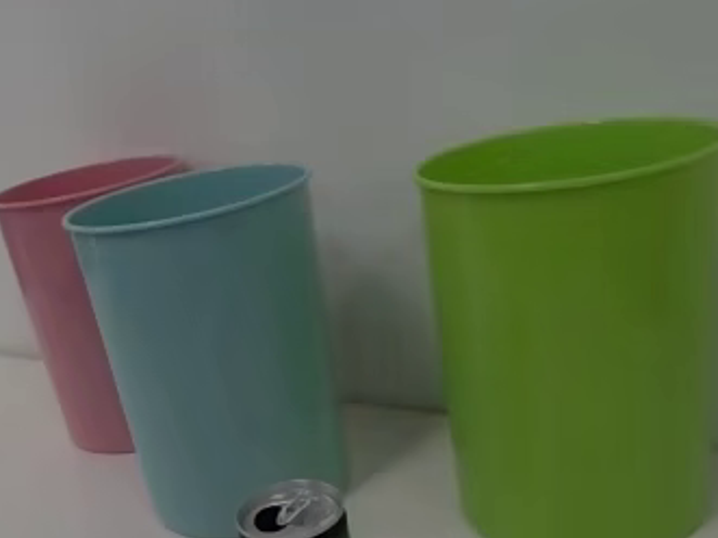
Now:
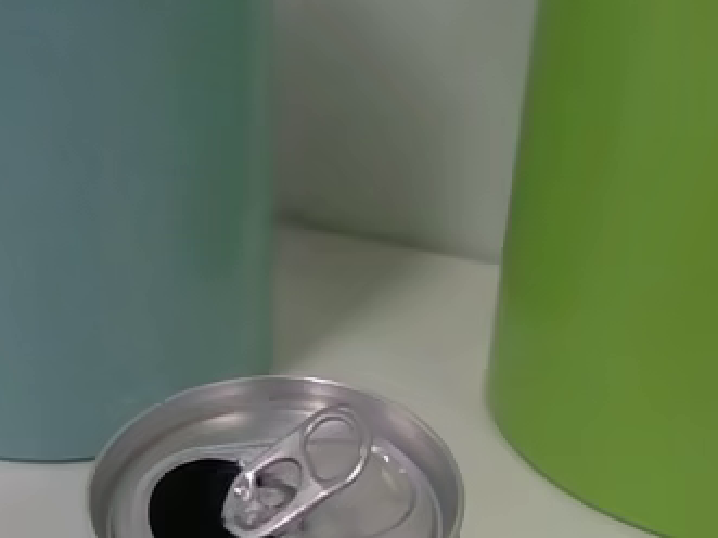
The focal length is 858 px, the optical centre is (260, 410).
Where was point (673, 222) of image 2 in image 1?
[486, 411]
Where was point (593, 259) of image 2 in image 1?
[467, 427]
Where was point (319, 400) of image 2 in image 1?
[308, 487]
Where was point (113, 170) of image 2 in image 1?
[255, 403]
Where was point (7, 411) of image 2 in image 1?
[213, 515]
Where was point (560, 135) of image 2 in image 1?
[446, 374]
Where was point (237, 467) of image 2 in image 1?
[281, 507]
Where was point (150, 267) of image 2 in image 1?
[275, 444]
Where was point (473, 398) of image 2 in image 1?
[453, 499]
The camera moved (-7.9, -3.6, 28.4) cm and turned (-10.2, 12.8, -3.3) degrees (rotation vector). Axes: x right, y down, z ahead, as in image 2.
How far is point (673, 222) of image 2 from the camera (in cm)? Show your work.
Same point in image 1: (486, 411)
Lens distortion: small
With the camera's turn undone = (486, 411) rotated by (10.2, -12.8, 3.3) degrees = (295, 266)
Disparity in x = 295 − 673 = -378 px
Pixels from centre = 295 − 260 = 35 px
Depth = (focal length × move right − pixels from centre × move ahead) ÷ disparity = (858 × (-7.9) − 35 × 28.4) ÷ (-378) = (-6778.2 − 994) ÷ (-378) = -7772.2 ÷ (-378) = 20.6 cm
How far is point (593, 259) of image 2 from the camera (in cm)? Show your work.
Same point in image 1: (467, 427)
Lens distortion: small
With the camera's turn undone = (467, 427) rotated by (10.2, -12.8, 3.3) degrees = (275, 281)
Disparity in x = 275 − 593 = -318 px
Pixels from centre = 275 − 260 = 15 px
Depth = (focal length × move right − pixels from centre × move ahead) ÷ disparity = (858 × (-7.9) − 15 × 28.4) ÷ (-318) = (-6778.2 − 426) ÷ (-318) = -7204.2 ÷ (-318) = 22.7 cm
